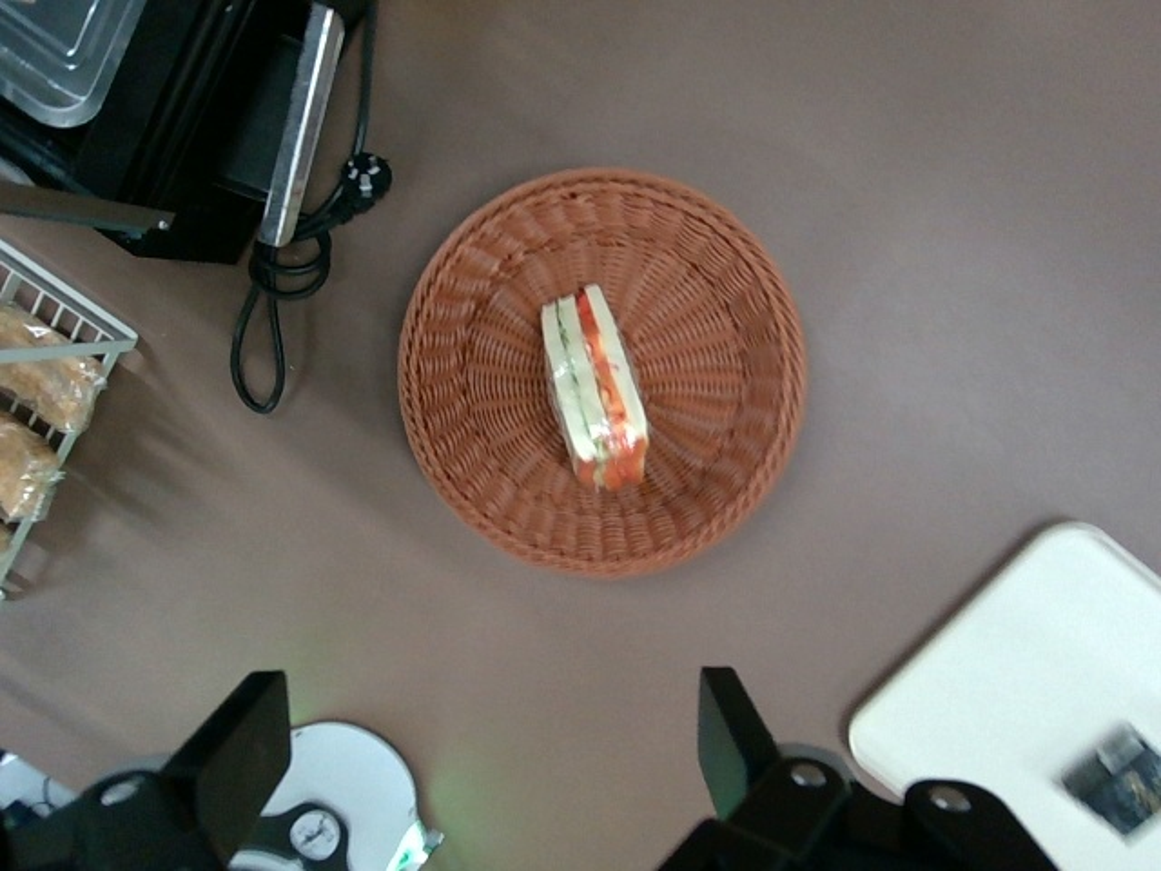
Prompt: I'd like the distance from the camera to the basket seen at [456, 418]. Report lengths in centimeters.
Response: 55.1

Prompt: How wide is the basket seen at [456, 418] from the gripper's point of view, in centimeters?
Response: 29.3

